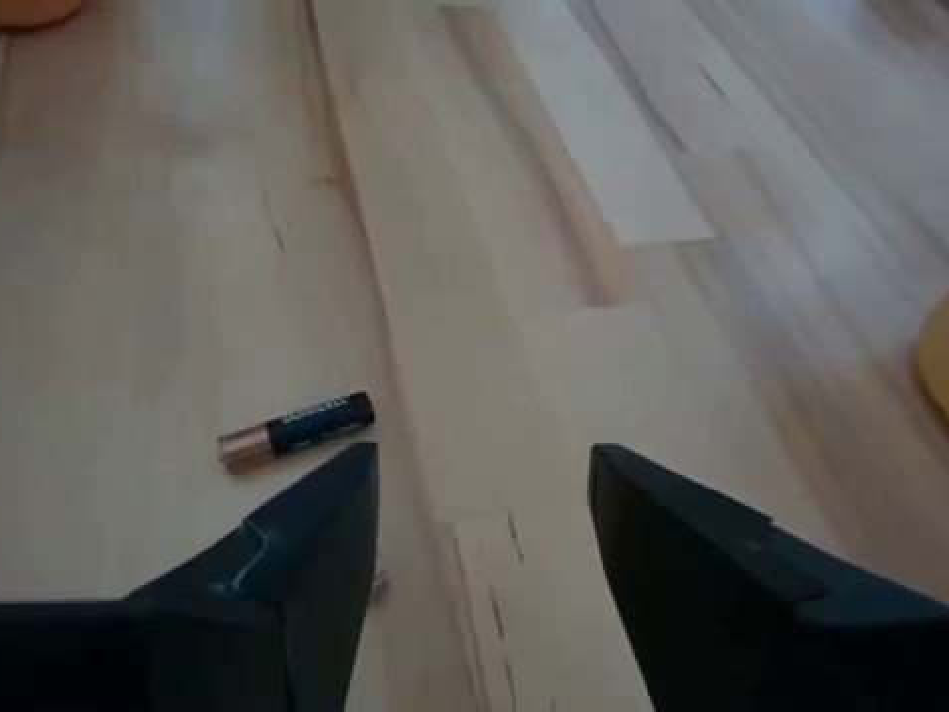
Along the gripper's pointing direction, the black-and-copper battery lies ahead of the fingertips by 7.1 cm.
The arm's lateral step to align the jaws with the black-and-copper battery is 3.2 cm to the left.
